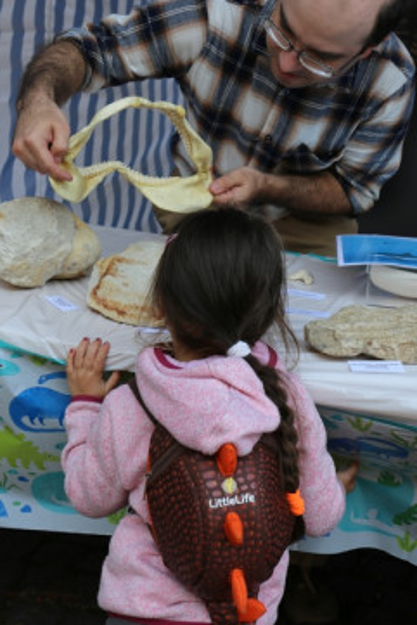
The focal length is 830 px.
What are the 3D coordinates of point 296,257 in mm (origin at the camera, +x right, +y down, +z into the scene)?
(217, -136, 2036)

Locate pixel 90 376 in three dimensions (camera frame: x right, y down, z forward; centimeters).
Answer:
(-19, 10, 140)

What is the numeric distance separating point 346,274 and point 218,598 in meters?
0.94

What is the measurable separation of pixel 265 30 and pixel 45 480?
120 cm

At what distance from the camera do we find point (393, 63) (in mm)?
2245

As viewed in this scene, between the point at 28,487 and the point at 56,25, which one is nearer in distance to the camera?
the point at 28,487

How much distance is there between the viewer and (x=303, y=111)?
219cm

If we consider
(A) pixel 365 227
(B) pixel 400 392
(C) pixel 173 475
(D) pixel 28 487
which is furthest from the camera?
(A) pixel 365 227

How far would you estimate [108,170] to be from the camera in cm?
169

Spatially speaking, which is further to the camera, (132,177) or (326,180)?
(326,180)

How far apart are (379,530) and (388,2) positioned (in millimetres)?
1140

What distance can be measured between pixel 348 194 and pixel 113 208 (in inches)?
70.8

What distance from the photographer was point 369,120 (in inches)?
89.4

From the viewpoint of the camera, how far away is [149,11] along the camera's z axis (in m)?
2.19

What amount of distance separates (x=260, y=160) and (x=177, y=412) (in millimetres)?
1337

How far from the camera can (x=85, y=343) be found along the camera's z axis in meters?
1.43

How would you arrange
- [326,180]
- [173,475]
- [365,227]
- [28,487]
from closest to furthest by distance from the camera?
[173,475]
[28,487]
[326,180]
[365,227]

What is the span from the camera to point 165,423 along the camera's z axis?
111cm

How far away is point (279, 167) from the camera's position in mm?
2300

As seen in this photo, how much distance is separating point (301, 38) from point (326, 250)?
82 cm

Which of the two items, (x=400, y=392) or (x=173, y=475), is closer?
(x=173, y=475)

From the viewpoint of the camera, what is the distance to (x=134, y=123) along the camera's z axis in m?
4.04

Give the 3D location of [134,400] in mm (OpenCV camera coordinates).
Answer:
(-103, 122, 1184)
